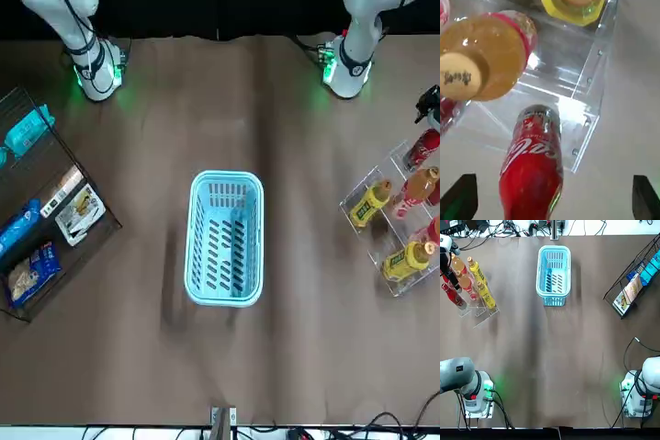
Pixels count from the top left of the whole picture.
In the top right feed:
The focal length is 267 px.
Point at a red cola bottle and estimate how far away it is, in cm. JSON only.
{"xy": [530, 178], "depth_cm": 19.0}
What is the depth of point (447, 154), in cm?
49.0
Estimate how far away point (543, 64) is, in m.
0.447
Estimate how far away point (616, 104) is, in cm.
47.9
